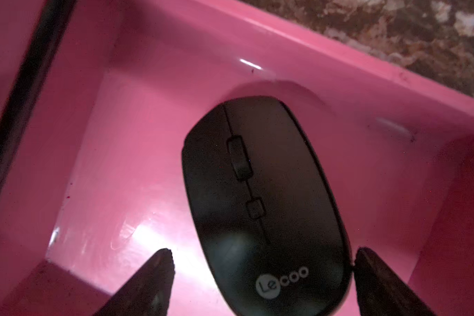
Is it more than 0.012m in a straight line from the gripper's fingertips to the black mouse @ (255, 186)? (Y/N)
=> Y
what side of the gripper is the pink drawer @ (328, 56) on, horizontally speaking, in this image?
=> right
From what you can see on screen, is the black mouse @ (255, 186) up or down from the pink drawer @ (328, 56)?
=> down
